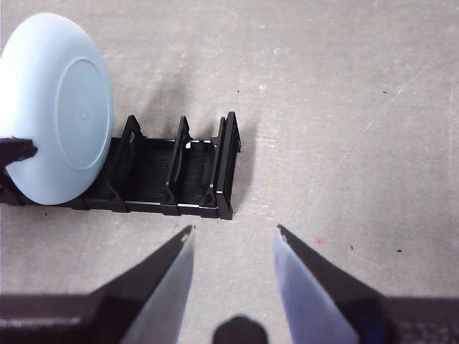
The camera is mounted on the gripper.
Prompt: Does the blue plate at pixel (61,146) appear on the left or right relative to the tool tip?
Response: left

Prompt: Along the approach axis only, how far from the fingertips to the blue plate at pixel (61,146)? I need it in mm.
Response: roughly 200 millimeters

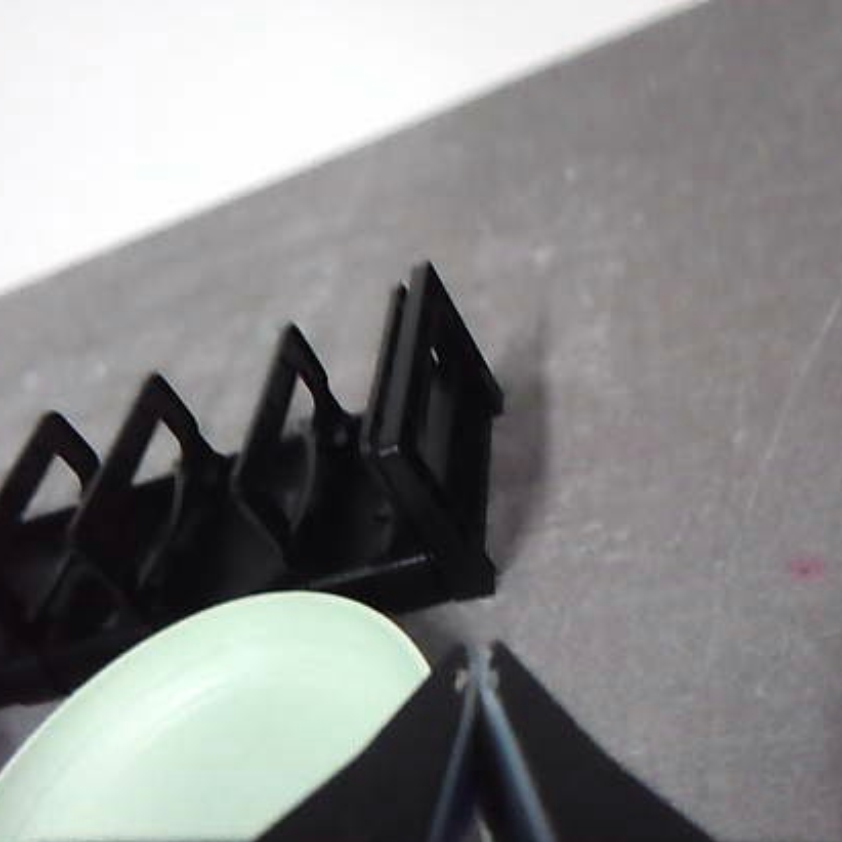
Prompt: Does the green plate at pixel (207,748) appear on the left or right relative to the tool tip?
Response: left

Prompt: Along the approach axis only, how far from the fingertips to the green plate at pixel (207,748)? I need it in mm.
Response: roughly 190 millimeters

